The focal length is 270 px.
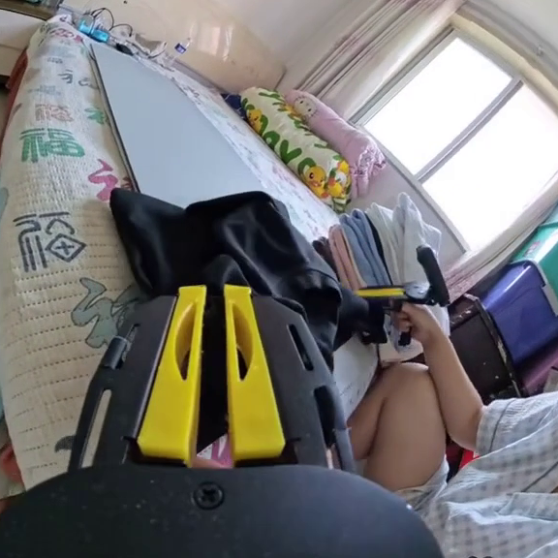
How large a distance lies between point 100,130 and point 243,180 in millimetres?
367

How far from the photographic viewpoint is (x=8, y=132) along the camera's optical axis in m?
0.25

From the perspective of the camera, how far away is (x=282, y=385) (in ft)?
0.25

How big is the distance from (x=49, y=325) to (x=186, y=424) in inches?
6.61

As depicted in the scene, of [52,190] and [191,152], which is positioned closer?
[52,190]

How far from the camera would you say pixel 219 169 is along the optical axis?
0.58 metres

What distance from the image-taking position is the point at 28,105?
0.894 feet

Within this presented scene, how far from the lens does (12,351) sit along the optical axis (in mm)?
129

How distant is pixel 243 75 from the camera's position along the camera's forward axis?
2.02 m

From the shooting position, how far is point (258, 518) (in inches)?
1.59

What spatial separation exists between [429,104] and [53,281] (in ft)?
8.88

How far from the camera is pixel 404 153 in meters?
2.05

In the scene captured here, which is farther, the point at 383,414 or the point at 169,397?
the point at 383,414

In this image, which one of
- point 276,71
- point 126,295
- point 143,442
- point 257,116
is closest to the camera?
point 143,442

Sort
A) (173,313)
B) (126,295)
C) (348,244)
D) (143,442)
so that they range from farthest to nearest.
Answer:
(348,244)
(126,295)
(173,313)
(143,442)

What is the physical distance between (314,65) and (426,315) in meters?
2.46

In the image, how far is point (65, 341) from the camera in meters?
0.15

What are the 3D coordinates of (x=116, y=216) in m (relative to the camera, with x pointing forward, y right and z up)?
(0.236, -0.161, 0.065)

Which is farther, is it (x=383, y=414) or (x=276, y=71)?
(x=276, y=71)

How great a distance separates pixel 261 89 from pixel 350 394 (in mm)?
2034

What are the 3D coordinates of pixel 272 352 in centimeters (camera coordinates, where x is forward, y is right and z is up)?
(8.8, -0.2, -2.4)

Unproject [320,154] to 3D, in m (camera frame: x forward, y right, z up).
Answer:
(1.496, 0.262, 0.711)

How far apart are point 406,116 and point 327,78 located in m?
0.73
